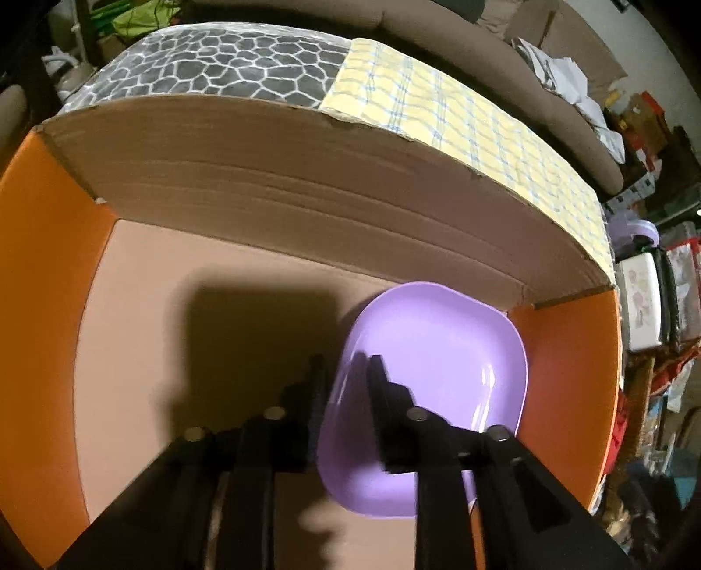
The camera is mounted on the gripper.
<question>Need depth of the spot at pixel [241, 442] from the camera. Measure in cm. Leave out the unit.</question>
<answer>6.5</answer>
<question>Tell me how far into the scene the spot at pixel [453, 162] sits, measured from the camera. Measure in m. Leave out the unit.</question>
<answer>0.073</answer>
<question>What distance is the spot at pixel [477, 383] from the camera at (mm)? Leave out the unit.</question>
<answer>150</answer>
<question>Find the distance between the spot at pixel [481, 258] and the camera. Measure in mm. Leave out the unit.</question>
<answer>120</answer>
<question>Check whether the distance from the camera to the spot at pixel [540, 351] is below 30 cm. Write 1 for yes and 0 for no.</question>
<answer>1</answer>
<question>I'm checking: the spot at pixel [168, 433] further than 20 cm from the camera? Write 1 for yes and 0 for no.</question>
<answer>0</answer>
